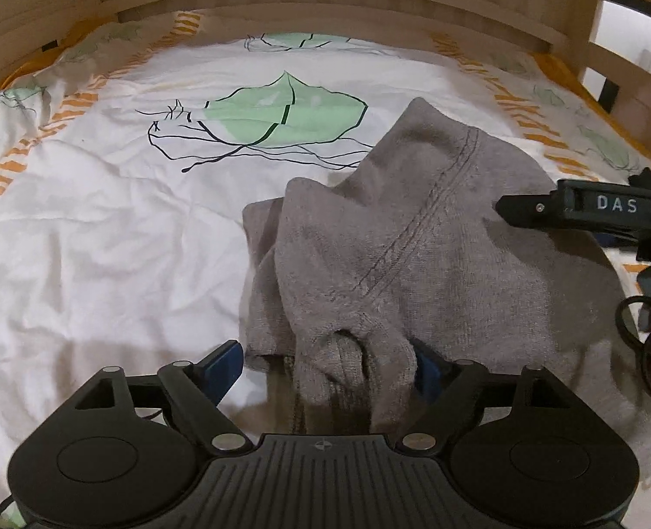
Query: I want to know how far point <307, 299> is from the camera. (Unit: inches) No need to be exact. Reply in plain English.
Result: Around 5 in.
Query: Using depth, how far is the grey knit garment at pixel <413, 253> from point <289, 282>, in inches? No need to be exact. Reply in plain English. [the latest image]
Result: My estimate is 2 in.
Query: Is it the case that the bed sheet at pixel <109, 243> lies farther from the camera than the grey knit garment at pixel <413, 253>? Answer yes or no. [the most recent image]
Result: Yes
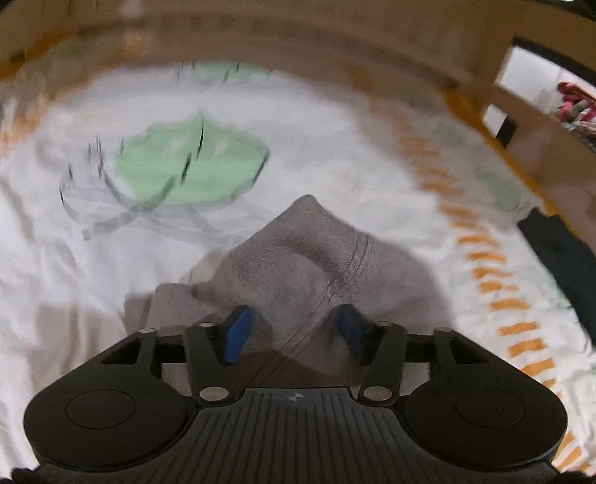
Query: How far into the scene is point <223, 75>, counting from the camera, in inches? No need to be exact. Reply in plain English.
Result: Somewhere near 22 in.
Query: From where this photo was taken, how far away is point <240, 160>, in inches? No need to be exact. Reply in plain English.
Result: Roughly 13 in.
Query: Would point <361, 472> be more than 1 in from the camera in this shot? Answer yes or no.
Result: Yes
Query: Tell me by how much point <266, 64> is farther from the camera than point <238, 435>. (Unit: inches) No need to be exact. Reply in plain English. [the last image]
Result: 25 in, approximately.
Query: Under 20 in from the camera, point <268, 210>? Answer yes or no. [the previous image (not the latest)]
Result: Yes
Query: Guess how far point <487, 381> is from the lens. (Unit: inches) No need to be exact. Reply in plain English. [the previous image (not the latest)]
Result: Its depth is about 3 in.
